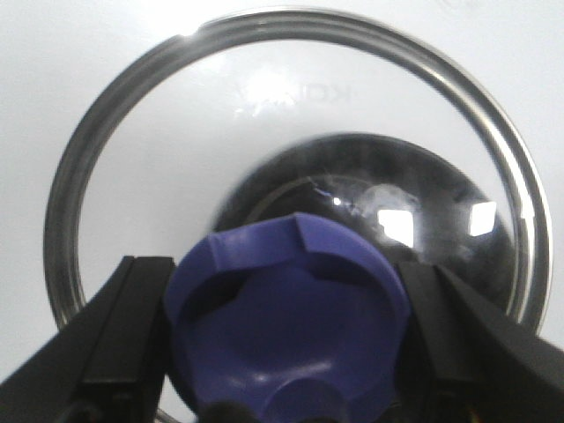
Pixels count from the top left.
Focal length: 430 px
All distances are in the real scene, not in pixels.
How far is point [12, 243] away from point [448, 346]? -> 32.1 cm
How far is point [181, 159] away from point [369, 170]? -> 15.3 cm
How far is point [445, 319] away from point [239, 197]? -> 15.1 cm
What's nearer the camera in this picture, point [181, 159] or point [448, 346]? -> point [448, 346]
